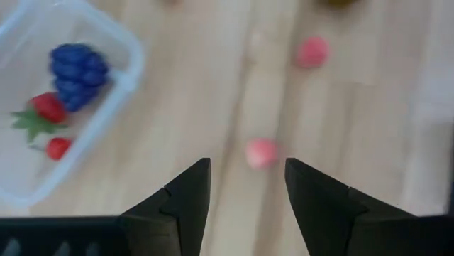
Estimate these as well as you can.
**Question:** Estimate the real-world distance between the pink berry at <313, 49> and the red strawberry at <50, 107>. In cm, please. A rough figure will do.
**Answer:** 26 centimeters

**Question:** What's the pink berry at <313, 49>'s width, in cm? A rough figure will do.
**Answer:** 3 centimeters

